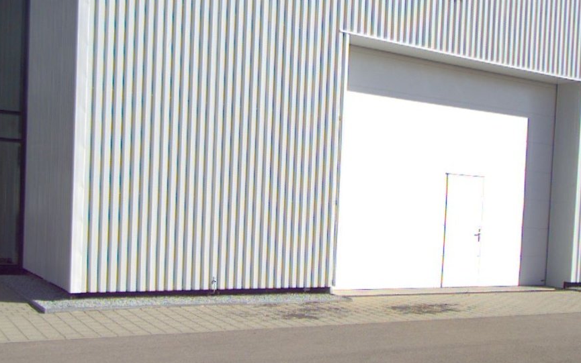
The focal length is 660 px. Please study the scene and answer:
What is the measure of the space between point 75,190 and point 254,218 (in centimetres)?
296

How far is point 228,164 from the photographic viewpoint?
10490 millimetres

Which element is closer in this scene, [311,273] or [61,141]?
[61,141]

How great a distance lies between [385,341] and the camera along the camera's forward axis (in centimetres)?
775

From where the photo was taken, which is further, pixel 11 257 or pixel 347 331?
pixel 11 257

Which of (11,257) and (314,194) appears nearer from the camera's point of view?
(314,194)

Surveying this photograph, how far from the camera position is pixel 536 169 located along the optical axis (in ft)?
50.6

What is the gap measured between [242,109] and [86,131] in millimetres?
2556

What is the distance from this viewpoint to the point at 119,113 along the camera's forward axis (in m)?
9.54

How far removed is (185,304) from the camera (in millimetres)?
9306

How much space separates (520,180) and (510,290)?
301 centimetres

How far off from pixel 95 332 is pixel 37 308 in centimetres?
166

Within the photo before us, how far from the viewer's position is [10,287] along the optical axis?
10.1 metres

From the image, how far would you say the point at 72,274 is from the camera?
909 cm

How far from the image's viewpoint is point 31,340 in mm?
6535

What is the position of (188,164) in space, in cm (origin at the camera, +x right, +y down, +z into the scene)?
(-158, -25, 1008)

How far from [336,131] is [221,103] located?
2251mm

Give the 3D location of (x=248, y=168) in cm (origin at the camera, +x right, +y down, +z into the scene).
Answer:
(-70, -20, 1067)

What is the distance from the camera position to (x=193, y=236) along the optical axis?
10.1 m

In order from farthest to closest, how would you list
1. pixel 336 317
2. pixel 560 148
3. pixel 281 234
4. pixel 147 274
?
1. pixel 560 148
2. pixel 281 234
3. pixel 147 274
4. pixel 336 317

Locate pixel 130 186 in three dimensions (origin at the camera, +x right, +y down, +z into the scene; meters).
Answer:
(-2.34, 0.07, 9.54)

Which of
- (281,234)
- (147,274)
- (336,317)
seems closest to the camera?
(336,317)

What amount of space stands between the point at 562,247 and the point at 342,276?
18.7 feet
